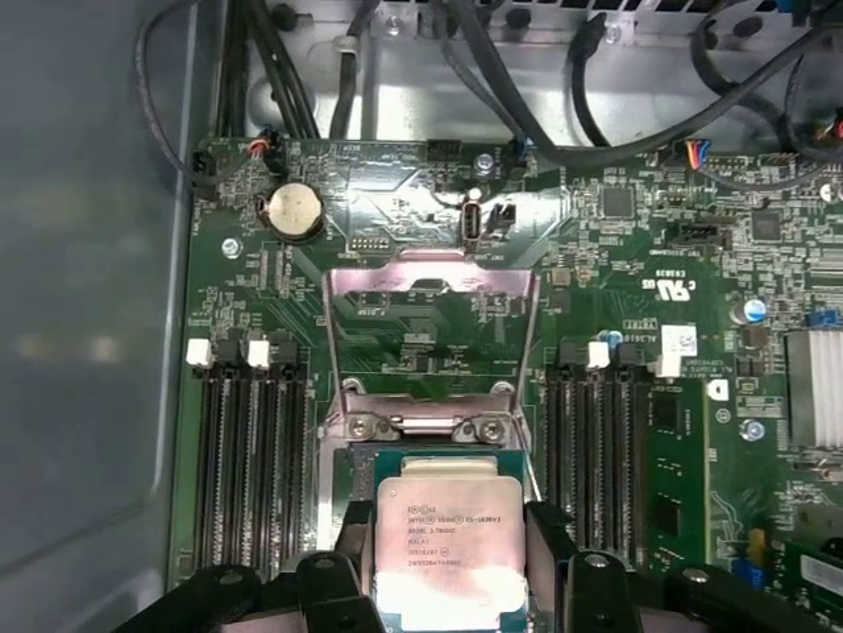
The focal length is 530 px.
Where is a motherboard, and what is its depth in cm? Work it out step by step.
Pixel: (622, 326)
Edges: (186, 358), (833, 384)
Size in pixels = √((833 - 186)² + (384 - 358)²) = 648 px
Actual size ≈ 22.5 cm
Depth = focal length · actual size / size in pixels = 530 · 22.5 / 648 = 18.4 cm
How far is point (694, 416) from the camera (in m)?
0.162
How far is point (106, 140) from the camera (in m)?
0.146
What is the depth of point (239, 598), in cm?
10.0
